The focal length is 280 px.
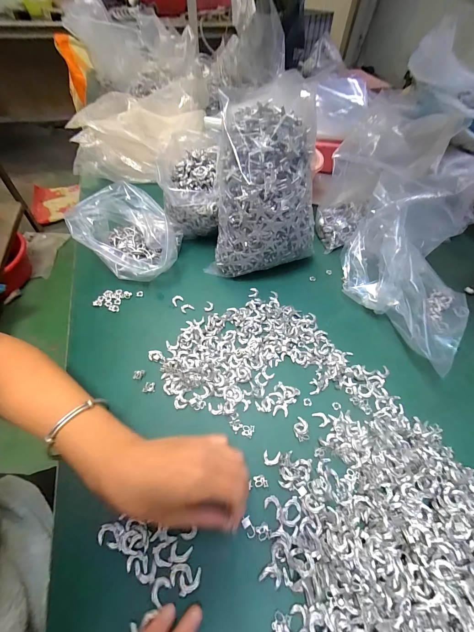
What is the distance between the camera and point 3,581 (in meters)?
0.251

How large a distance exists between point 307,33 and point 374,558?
53.83 inches

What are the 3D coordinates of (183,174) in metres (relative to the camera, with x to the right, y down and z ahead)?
(-0.087, -0.230, 0.448)

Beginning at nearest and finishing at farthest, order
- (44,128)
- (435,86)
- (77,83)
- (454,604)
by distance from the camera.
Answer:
1. (454,604)
2. (435,86)
3. (77,83)
4. (44,128)

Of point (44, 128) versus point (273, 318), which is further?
point (44, 128)

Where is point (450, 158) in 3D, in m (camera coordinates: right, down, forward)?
(0.449, -0.331, 0.579)

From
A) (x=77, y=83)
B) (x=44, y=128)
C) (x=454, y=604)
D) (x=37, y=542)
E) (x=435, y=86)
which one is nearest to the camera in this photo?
(x=454, y=604)

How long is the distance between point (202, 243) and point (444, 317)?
1.390ft

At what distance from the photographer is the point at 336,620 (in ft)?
0.722

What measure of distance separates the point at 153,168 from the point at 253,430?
0.580 m

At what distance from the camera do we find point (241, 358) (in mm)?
371

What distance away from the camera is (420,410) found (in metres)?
0.341

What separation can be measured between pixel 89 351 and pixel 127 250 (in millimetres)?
171

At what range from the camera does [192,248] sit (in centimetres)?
51.7

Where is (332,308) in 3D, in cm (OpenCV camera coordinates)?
(15.3, -1.2, 44.3)

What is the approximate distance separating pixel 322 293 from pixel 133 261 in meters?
0.310

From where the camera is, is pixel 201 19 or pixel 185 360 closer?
pixel 185 360

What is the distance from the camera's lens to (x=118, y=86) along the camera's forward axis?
967 millimetres

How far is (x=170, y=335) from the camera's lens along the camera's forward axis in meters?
0.388

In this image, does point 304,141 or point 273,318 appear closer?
point 304,141

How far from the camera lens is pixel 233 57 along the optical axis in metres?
0.775

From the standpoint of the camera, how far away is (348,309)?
1.440 ft

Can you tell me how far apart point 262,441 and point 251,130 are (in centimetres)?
37.7
